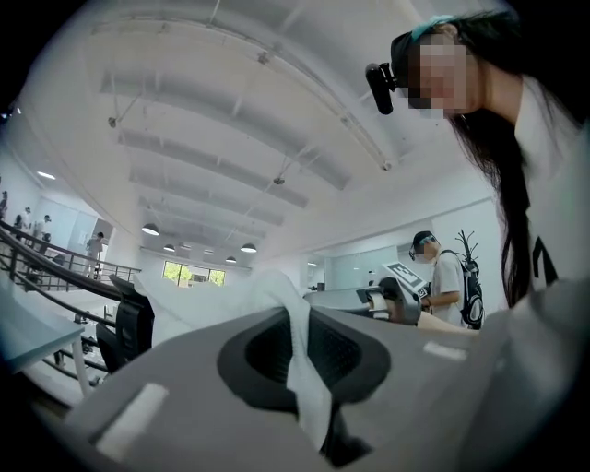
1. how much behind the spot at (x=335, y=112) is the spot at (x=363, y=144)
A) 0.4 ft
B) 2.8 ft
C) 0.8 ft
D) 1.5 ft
D)
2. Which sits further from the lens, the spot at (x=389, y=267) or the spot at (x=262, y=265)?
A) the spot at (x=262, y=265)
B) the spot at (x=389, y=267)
A)
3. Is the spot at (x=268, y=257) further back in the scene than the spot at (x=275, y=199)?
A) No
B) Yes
B)
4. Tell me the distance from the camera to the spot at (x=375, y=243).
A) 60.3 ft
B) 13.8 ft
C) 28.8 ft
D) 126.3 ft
B)
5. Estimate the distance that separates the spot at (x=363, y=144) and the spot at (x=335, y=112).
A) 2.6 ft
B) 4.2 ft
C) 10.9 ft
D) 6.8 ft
A)
